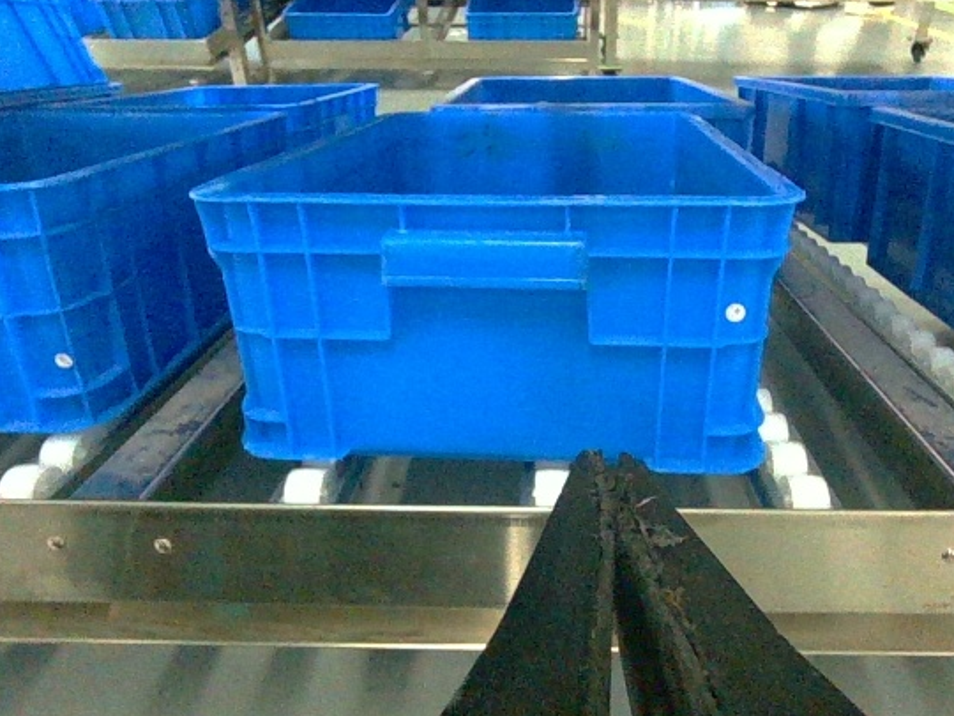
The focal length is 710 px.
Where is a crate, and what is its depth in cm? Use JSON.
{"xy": [458, 280], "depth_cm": 35.3}
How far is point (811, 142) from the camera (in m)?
0.879
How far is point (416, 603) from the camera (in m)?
0.376
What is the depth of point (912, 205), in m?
0.685
